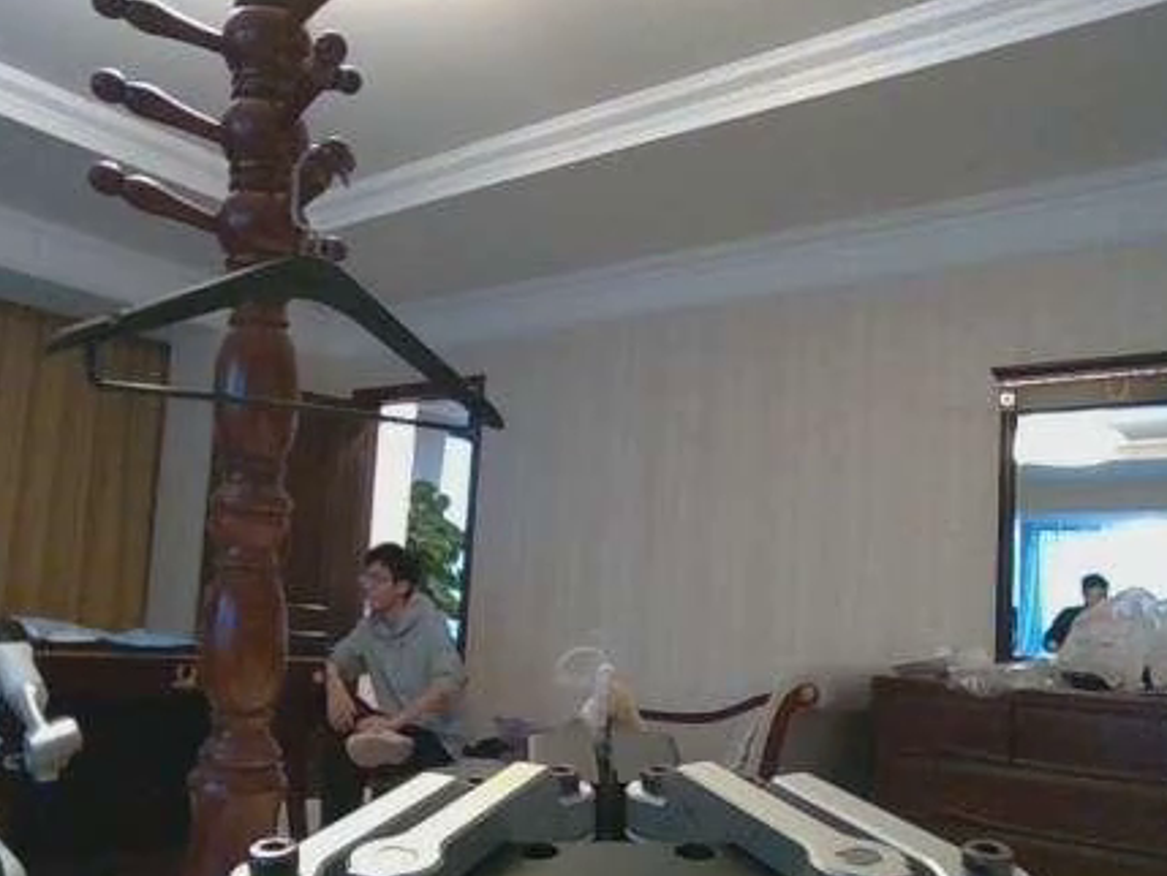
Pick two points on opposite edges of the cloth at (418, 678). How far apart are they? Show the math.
True size ~ 36.0 cm
Edges: (385, 712), (452, 644)
Size in pixels = sqrt((452 - 385)**2 + (712 - 644)**2) = 95 px
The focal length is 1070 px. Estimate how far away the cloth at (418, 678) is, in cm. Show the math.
Distance = focal length * true size / size in pixels = 1070 * 36.0 / 95 = 405.5 cm
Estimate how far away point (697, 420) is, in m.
4.28
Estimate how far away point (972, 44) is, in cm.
266.6
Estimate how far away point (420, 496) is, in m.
5.35
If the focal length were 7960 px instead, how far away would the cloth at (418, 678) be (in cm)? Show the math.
Distance = focal length * true size / size in pixels = 7960 * 36.0 / 95 = 3016.4 cm
